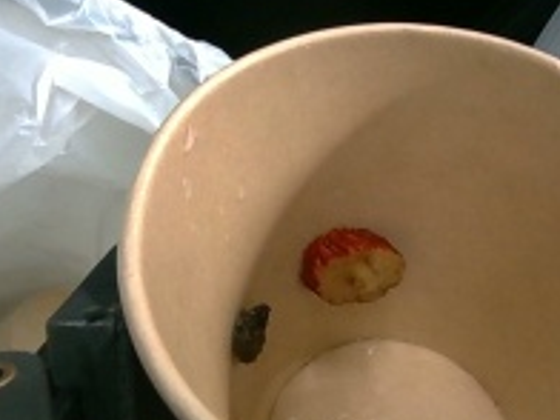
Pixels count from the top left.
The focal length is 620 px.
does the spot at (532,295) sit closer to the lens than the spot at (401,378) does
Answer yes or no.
Yes
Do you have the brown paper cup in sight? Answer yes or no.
Yes
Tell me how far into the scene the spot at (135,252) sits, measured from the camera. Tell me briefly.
From the lens, the spot at (135,252) is about 7.2 cm away.
